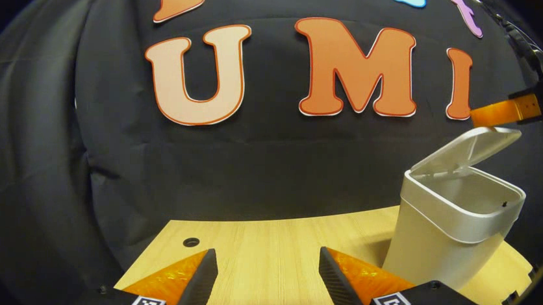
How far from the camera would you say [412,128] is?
1.754 ft

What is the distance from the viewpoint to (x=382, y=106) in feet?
1.683

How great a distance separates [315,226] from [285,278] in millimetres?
232

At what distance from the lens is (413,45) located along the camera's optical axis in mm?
427

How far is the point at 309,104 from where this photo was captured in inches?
20.29

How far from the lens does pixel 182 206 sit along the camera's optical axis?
24.38 inches

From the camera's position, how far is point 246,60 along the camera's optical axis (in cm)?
46.7

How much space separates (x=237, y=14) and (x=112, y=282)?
1010mm

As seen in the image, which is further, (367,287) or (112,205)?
(112,205)

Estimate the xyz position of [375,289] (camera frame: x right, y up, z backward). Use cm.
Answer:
(5.4, -7.7, -7.3)

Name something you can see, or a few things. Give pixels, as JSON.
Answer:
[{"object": "white garbage bin", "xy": [450, 230]}]

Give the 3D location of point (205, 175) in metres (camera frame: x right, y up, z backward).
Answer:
(-0.193, -0.076, -0.585)

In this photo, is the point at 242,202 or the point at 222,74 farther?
the point at 242,202

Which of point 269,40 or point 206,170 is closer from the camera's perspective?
point 269,40

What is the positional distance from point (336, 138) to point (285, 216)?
0.325 meters

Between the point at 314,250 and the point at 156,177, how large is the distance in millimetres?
534

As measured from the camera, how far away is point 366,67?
0.472 metres

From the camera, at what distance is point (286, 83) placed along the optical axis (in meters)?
0.495
